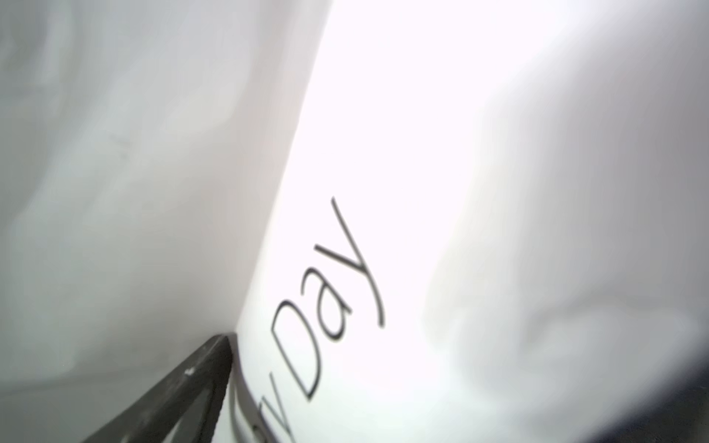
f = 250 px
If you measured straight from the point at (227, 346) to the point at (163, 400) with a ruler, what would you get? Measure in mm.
30 mm.
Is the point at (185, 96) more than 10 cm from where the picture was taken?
No.
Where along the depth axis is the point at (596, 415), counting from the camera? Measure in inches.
1.9 in.
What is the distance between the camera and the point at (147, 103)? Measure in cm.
7.4 cm.
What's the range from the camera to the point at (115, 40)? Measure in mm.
70 mm.
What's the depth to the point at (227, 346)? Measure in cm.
9.5 cm.
